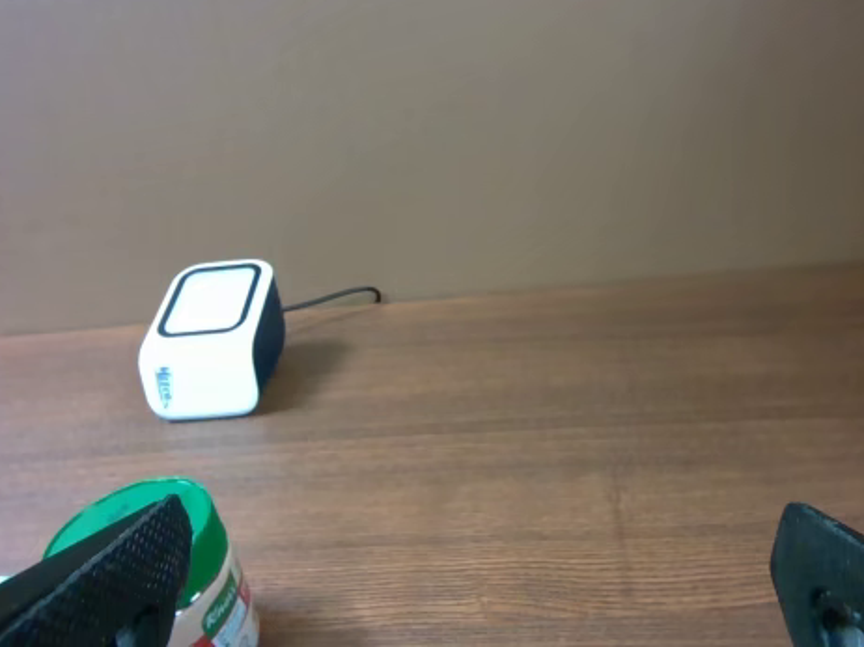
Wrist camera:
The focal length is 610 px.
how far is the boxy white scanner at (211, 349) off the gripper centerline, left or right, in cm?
Left by 20.5 cm
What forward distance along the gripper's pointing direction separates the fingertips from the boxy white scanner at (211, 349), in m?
About 0.328 m
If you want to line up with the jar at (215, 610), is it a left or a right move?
Left
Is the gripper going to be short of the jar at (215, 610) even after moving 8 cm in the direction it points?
Yes
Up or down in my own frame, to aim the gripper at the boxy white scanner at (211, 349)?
Down
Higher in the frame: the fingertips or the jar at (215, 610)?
The fingertips
